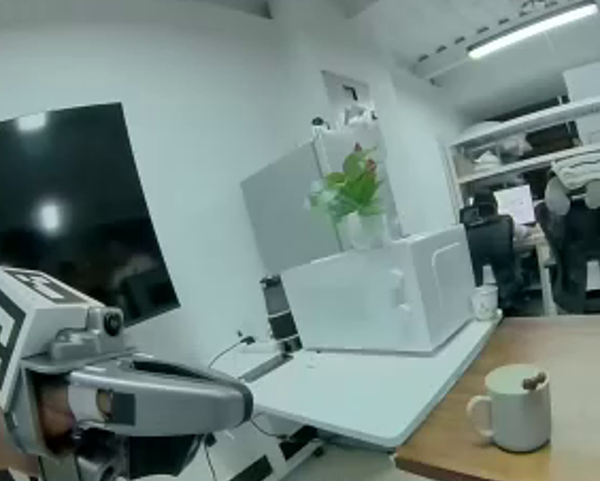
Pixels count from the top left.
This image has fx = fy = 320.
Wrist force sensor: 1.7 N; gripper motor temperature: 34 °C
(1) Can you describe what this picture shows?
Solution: A gripper reaches in from the left of a room with a wall-mounted dark screen, a white cabinet-like box topped with a potted plant, a wooden table holding a pale mug, and office chairs and shelves in the background.
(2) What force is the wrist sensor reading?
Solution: 1.7 N
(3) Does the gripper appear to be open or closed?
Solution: It appears closed.
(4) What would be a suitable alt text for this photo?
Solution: A gripper in a white-walled workspace with a plant, a mug and a large dark screen.
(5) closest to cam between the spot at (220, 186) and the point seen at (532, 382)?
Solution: the point seen at (532, 382)
